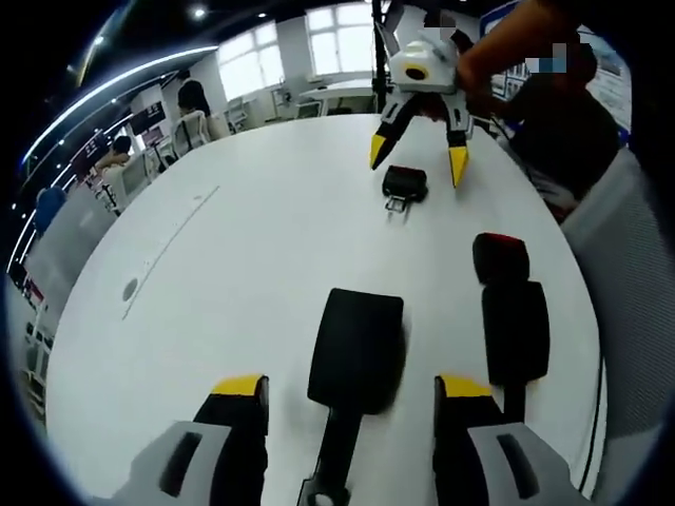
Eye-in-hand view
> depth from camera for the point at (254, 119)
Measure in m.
around 3.510 meters
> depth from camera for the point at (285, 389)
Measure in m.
around 0.132 meters
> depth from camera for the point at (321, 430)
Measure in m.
around 0.114 meters
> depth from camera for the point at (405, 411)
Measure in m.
around 0.116 meters
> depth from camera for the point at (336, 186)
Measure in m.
around 0.280 meters
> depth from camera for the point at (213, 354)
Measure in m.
around 0.151 meters
